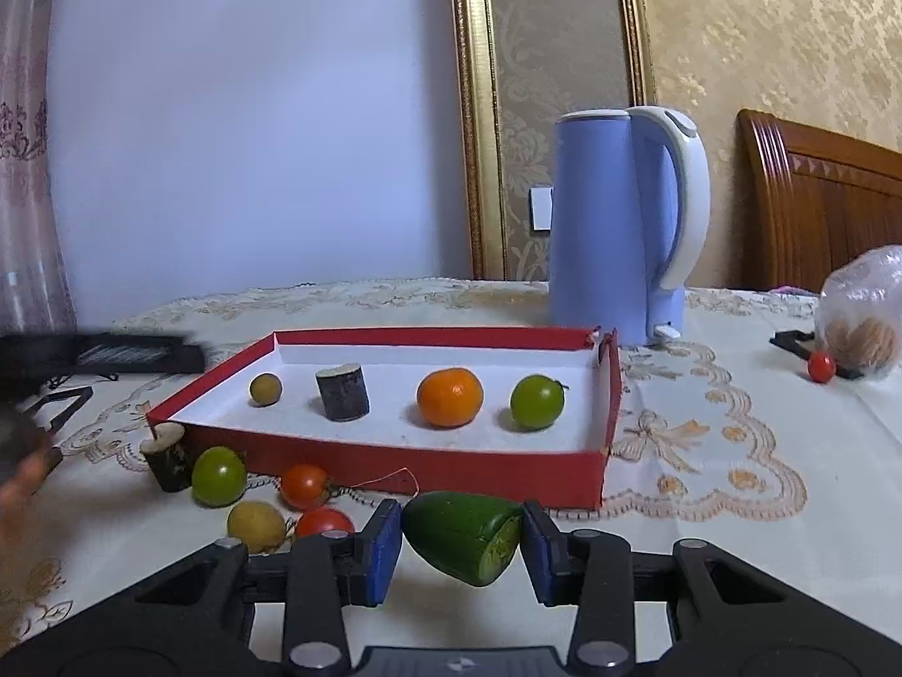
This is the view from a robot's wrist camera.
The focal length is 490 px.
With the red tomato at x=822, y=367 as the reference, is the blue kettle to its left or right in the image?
Left.
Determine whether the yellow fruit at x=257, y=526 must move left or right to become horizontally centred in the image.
Right.
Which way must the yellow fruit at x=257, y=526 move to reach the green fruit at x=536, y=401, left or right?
Right.
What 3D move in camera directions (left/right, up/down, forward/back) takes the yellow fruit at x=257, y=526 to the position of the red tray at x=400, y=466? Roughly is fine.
Right: 67 millimetres, up: 26 millimetres, forward: 35 millimetres.
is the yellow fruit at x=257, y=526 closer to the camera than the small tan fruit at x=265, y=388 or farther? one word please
Closer.
